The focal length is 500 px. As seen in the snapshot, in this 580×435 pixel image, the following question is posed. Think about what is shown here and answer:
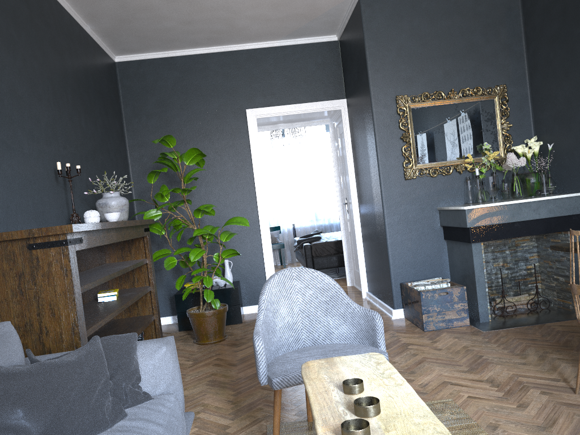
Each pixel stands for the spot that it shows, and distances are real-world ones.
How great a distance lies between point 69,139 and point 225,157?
2.06m

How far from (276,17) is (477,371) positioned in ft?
12.1

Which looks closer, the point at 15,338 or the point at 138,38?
the point at 15,338

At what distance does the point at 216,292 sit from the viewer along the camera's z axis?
514cm

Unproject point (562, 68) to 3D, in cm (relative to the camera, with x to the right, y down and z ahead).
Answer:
(226, -131, 417)

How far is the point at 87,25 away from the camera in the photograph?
458cm

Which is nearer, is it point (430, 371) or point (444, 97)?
point (430, 371)

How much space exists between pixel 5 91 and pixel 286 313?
80.5 inches

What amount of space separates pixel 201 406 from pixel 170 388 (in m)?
0.88

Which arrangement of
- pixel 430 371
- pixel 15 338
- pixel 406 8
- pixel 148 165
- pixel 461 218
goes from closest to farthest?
pixel 15 338, pixel 430 371, pixel 461 218, pixel 406 8, pixel 148 165

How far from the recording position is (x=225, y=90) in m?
5.62

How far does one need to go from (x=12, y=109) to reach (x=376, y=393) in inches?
104

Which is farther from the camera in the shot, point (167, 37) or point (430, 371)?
point (167, 37)

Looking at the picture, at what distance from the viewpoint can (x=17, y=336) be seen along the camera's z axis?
6.61ft

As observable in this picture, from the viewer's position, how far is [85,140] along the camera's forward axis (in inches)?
165

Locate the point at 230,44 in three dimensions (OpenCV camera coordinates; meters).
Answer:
(-0.65, -2.00, 5.55)

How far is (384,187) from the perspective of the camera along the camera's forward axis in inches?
182

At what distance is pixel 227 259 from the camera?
5.67 m

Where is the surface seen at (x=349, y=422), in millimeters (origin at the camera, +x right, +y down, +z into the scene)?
(149, 496, 1263)

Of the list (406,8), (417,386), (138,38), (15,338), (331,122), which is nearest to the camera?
(15,338)

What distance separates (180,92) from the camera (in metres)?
5.58

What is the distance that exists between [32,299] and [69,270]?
0.23 m

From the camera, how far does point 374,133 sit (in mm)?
4597
